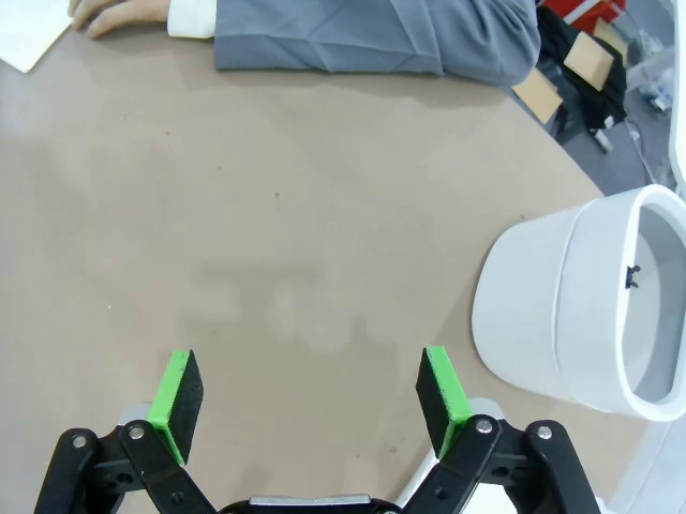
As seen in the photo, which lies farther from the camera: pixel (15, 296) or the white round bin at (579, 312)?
pixel (15, 296)
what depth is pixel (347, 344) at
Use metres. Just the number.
0.252
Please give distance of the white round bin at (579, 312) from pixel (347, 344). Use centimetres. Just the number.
14.4
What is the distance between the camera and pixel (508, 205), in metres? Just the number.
0.292
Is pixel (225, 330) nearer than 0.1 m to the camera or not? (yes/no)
no
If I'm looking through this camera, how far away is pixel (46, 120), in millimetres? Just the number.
213
